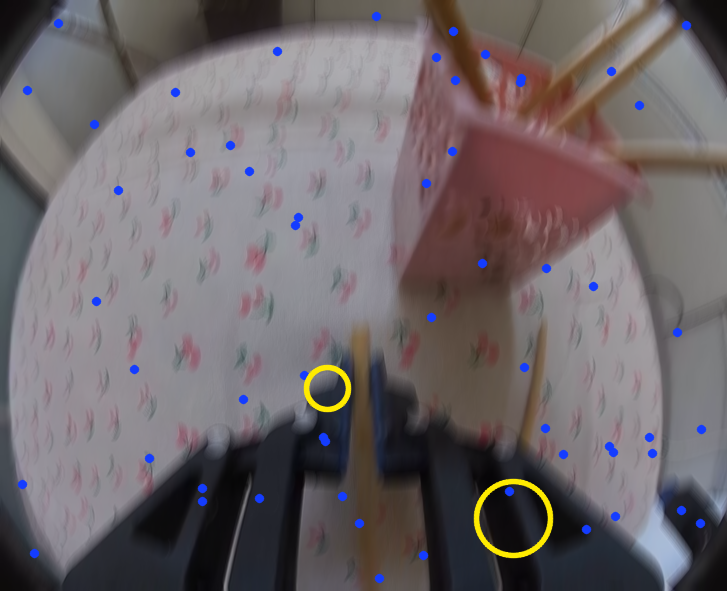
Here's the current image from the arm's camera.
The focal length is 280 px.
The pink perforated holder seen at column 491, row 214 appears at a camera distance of 81 mm.
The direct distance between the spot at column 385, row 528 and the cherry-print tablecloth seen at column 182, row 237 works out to 192 mm.
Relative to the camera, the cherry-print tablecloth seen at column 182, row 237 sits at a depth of 140 mm.
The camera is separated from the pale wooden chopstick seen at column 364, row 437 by 115 mm.
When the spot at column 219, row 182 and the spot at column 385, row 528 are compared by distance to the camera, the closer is the spot at column 385, row 528.
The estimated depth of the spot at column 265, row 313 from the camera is 130 mm.
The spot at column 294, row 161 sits 163 mm from the camera.
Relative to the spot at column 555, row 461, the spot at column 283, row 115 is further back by 63 mm.
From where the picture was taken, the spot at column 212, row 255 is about 138 mm away.
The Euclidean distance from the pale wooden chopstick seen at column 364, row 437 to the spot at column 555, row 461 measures 117 mm.
